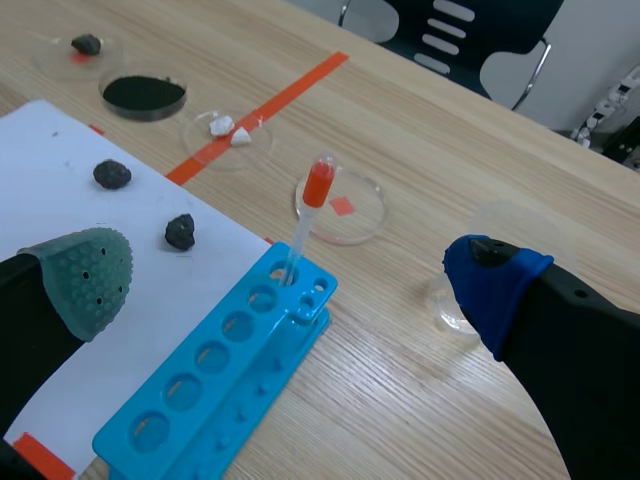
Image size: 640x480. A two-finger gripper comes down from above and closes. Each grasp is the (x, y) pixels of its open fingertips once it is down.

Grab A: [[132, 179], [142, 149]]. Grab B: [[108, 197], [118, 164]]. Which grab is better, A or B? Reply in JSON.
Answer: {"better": "B", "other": "finger_hits_object"}

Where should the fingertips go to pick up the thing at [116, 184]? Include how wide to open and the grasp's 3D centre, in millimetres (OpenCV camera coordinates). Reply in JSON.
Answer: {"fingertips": [[104, 205], [128, 157]], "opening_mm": 59, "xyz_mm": [-188, -51, 349]}

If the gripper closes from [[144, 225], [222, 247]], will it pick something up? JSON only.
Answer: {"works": true}

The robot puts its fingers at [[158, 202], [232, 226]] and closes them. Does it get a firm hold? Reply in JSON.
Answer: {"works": false, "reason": "misses"}

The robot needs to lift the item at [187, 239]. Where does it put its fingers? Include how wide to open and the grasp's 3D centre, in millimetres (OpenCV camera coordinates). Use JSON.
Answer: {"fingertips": [[153, 237], [207, 235]], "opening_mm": 43, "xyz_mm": [-122, -1, 329]}

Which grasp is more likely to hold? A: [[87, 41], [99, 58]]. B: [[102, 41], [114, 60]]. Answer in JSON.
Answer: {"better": "A", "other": "slips"}

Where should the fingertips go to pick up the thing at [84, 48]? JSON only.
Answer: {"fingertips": [[66, 50], [108, 49]]}

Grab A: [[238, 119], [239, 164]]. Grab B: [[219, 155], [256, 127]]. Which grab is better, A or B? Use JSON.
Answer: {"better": "B", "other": "blocked"}

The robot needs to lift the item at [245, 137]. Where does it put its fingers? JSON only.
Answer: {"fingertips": [[220, 159], [256, 124]]}

